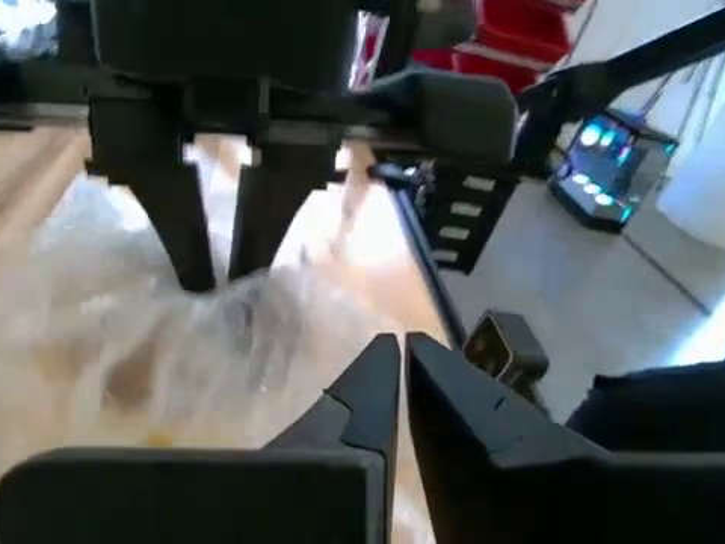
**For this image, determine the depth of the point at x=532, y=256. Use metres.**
roughly 2.125 m

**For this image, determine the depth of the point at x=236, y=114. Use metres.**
roughly 0.145 m

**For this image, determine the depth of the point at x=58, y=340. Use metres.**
roughly 0.257 m

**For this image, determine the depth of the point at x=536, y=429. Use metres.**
roughly 0.065 m

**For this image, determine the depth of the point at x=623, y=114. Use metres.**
roughly 2.650 m

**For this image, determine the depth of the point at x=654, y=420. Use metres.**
roughly 0.602 m

